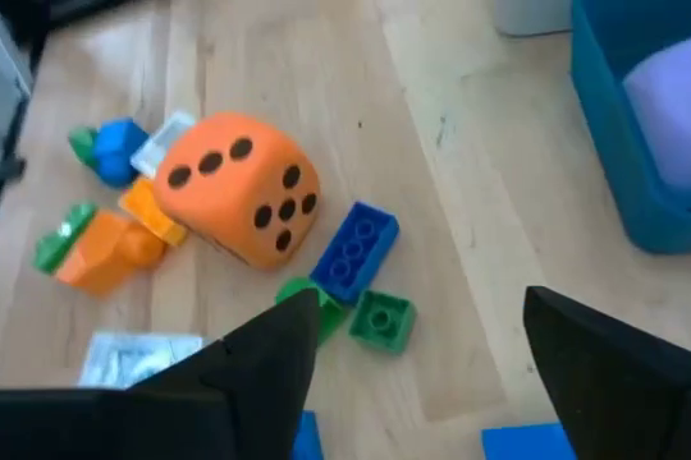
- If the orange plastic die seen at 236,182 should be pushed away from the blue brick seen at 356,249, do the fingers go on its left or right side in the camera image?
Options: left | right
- right
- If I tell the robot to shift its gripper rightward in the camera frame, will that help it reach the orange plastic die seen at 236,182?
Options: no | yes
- no
